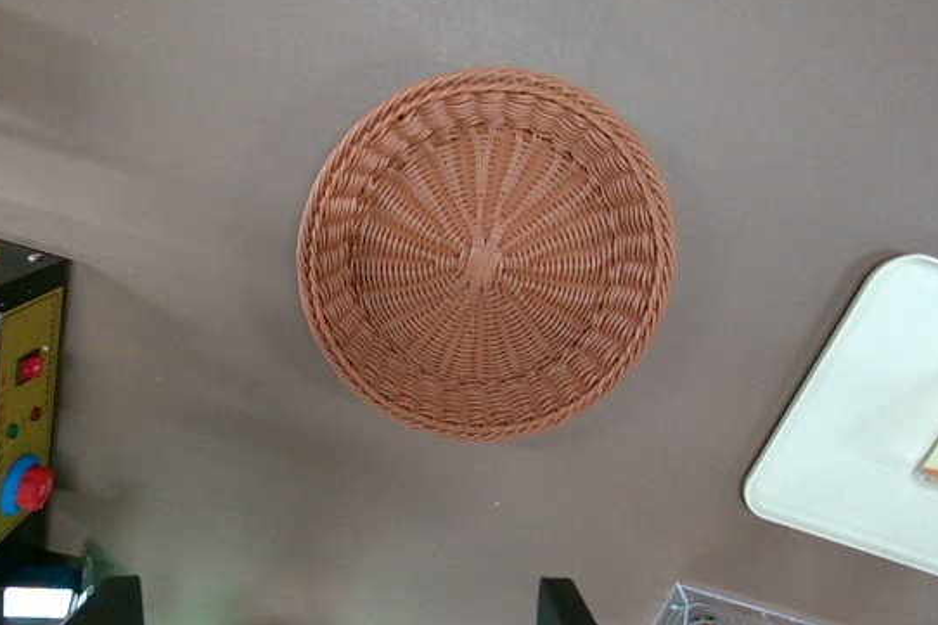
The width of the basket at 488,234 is 28.9 centimeters.
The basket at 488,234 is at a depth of 55.8 centimeters.
